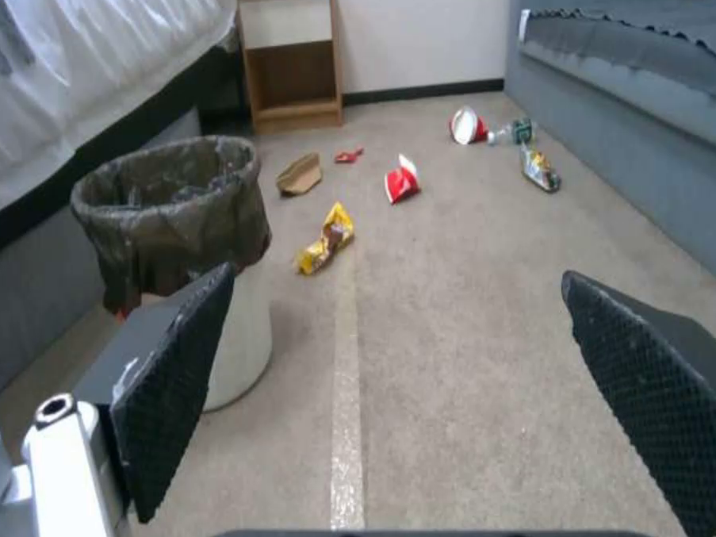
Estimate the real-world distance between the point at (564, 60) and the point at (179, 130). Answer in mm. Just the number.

1196

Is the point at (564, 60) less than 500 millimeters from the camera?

No

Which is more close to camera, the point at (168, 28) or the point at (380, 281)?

point at (380, 281)

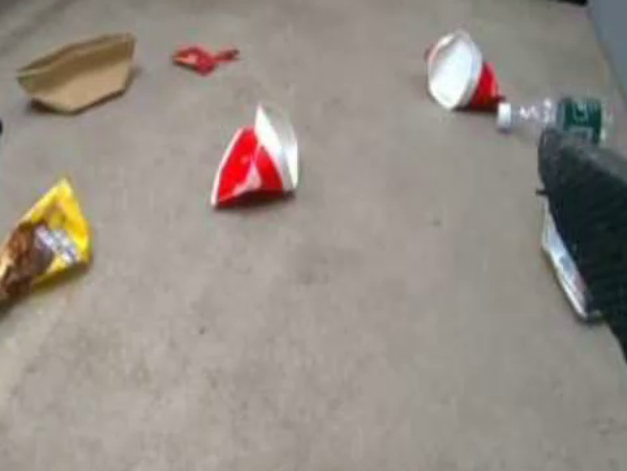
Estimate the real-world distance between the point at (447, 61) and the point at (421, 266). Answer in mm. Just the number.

416

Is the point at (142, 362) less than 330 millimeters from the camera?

No

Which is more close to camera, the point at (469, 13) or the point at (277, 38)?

point at (277, 38)

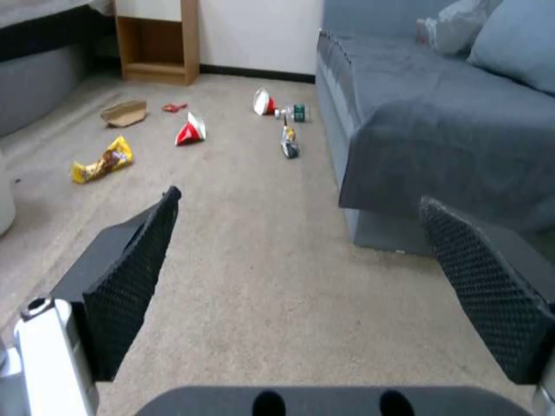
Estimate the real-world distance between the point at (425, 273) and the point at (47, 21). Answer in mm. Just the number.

1557

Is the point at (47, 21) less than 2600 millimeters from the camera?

Yes

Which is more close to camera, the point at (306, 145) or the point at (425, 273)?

point at (425, 273)

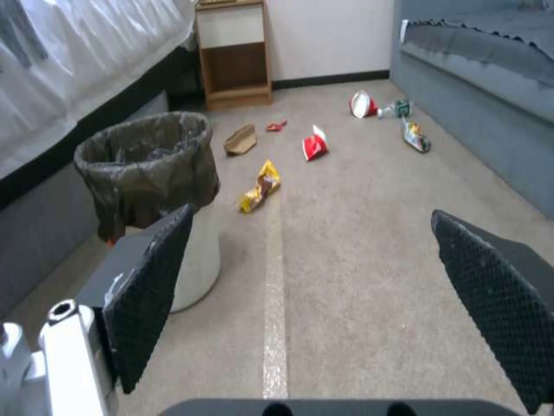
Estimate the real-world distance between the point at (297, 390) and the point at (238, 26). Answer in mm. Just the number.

1436

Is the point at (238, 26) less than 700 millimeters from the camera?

No

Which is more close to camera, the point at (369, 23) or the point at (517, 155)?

point at (517, 155)

